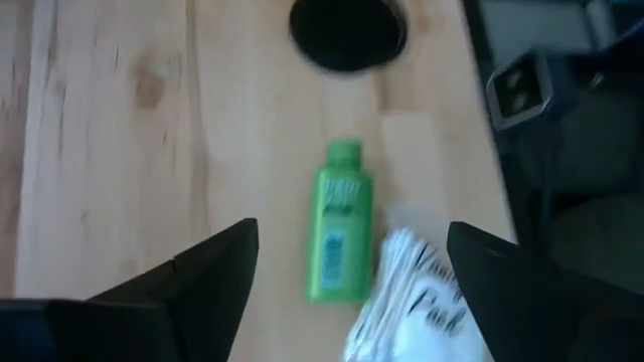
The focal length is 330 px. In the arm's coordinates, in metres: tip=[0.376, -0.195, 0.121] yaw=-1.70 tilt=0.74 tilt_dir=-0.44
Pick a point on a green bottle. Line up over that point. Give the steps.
Green bottle: at (340, 238)
Going straight down, the gripper lands at: (297, 269)
Gap right in the image ≈ 0.019 m
Gap up in the image ≈ 0.016 m
Image right, in the arm's axes = (cos(yaw), sin(yaw)) = (cos(-1.70), sin(-1.70)) = (-0.129, -0.992)
Image up, in the arm's axes = (-sin(yaw), cos(yaw)) = (0.992, -0.129)
Move = gap right × image right + gap up × image up = 0.019 × (-0.129, -0.992) + 0.016 × (0.992, -0.129) = (0.013, -0.021) m
Goal = tip + move = (0.376, -0.195) + (0.013, -0.021) = (0.389, -0.216) m
Length of the move = √(0.013² + (-0.021)²) = 0.025 m
Lined up already (within 0.02 m)? 0.025 ≥ 0.02, so no
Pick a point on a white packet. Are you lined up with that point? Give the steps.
White packet: at (418, 301)
Going straight down, the gripper lands at: (297, 269)
Gap right in the image ≈ 0.068 m
Gap up in the image ≈ -0.018 m
Image right, in the arm's axes = (cos(yaw), sin(yaw)) = (cos(-1.70), sin(-1.70)) = (-0.129, -0.992)
Image up, in the arm's axes = (-sin(yaw), cos(yaw)) = (0.992, -0.129)
Move = gap right × image right + gap up × image up = 0.068 × (-0.129, -0.992) + (-0.018) × (0.992, -0.129) = (-0.027, -0.065) m
Goal = tip + move = (0.376, -0.195) + (-0.027, -0.065) = (0.349, -0.260) m
Length of the move = √((-0.027)² + (-0.065)²) = 0.070 m
Lined up (within 0.02 m)? 0.070 ≥ 0.02, so no
